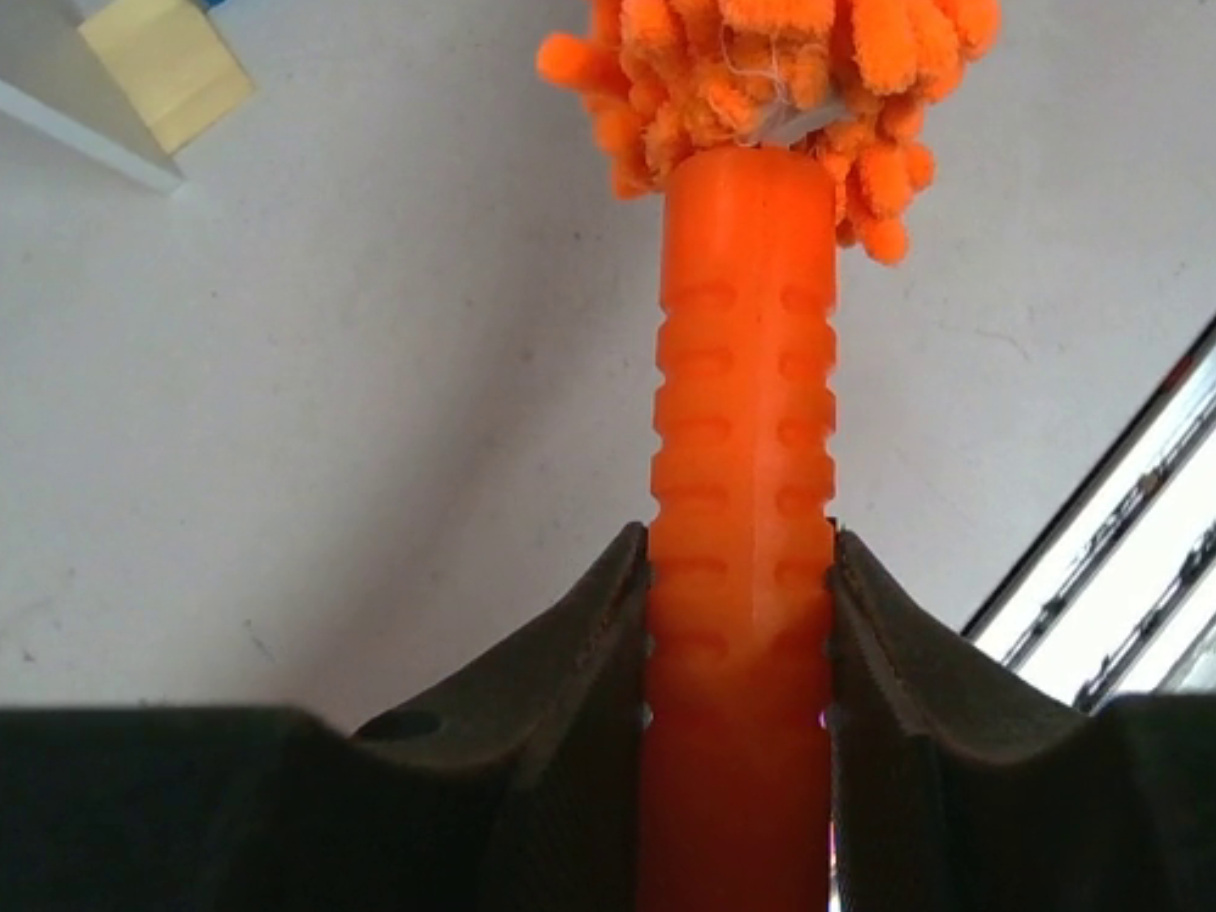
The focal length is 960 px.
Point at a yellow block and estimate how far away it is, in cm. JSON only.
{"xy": [154, 42], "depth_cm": 43.8}
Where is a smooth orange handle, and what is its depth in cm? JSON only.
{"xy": [734, 762], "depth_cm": 12.0}
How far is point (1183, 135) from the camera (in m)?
0.370
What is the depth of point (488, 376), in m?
0.398
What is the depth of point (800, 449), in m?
0.129
